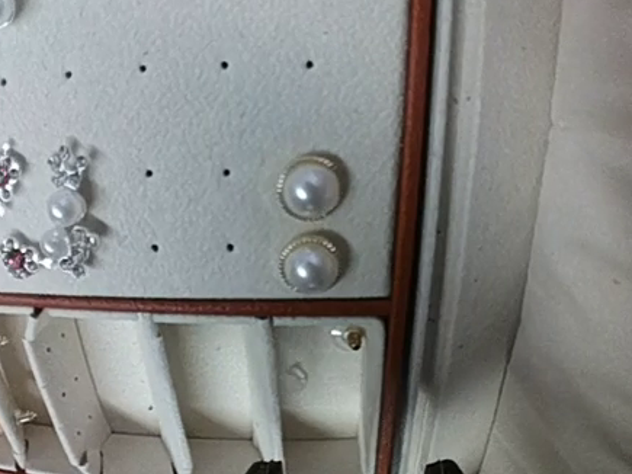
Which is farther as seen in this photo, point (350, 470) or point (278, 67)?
point (350, 470)

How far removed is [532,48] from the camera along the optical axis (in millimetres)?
81

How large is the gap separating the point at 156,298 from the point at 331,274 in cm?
3.5

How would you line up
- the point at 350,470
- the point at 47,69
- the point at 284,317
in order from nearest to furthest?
the point at 47,69
the point at 284,317
the point at 350,470

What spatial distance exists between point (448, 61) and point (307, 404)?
8.7 cm

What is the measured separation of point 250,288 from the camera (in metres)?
0.094

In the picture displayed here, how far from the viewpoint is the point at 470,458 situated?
0.118 m

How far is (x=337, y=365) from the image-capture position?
0.380 ft

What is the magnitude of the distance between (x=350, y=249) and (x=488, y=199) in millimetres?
28

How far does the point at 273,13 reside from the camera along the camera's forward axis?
77 millimetres

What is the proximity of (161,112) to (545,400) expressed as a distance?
3.71 inches

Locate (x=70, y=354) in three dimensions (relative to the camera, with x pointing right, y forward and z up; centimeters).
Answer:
(-6.1, 11.0, -2.9)

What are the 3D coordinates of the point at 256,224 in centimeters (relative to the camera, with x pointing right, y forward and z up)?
(-1.1, 9.0, 0.2)

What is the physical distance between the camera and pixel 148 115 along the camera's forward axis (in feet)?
0.268

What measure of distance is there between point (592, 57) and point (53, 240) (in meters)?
0.105

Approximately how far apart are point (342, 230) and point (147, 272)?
38 mm

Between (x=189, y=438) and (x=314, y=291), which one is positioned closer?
(x=314, y=291)

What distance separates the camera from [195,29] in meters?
0.077

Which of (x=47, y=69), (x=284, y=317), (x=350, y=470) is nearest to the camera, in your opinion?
(x=47, y=69)

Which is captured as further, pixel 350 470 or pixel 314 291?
pixel 350 470

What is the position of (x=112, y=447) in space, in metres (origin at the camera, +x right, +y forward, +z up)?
(-0.058, 0.125, -0.059)

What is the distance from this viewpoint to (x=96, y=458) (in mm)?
120

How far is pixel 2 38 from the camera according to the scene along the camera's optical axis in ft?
0.244
